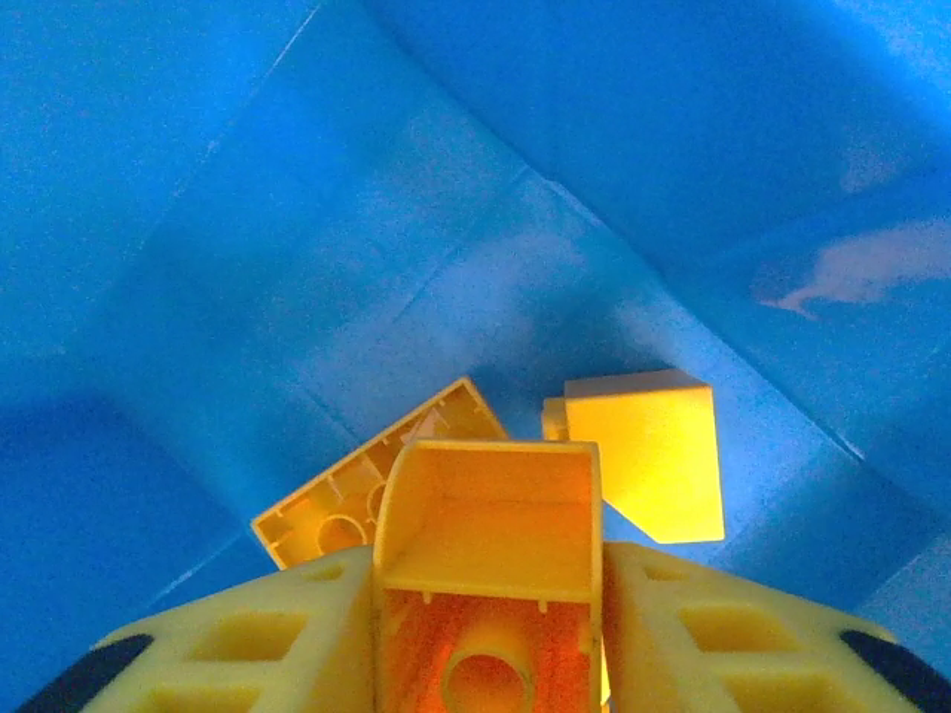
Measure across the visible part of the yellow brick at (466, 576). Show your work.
Actual span ≈ 3.0 cm
Opposite edges: (375, 576), (601, 576)
Span in the image = 601 - 375 = 226 px
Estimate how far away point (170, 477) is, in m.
0.159
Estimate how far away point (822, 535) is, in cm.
14.4
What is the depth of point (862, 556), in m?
0.143
